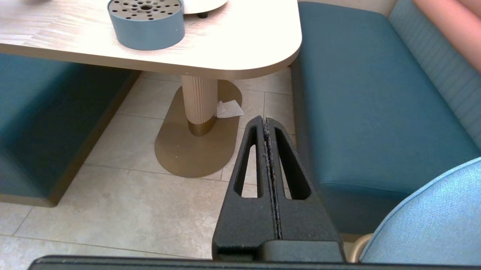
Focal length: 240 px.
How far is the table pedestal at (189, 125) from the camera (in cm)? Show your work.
Actual span ≈ 38.0 cm
Opposite edges: (163, 122), (236, 133)
Span in the image = √((236 − 163)² + (133 − 122)²) = 74 px
Distance from the camera = focal length × actual span / span in the image = 240 × 38.0 / 74 = 123.2 cm
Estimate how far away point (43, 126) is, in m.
0.780
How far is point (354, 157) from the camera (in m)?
0.651
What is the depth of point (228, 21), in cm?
48.4
